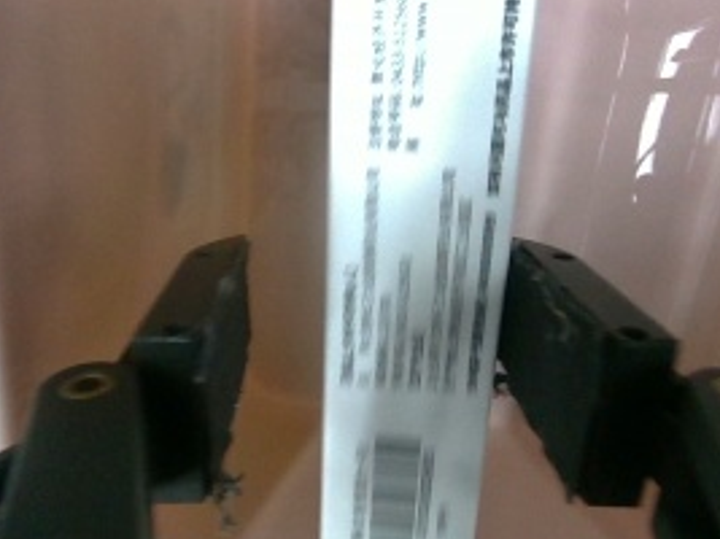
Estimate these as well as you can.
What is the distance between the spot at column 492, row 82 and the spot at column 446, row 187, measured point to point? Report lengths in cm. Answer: Roughly 1.7 cm
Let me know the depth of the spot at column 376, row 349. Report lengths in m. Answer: Roughly 0.089 m
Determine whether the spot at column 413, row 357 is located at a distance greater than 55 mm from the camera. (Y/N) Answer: Y
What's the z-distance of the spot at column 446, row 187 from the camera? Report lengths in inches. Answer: Roughly 3.3 in
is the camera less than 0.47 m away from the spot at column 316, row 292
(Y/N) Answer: Y
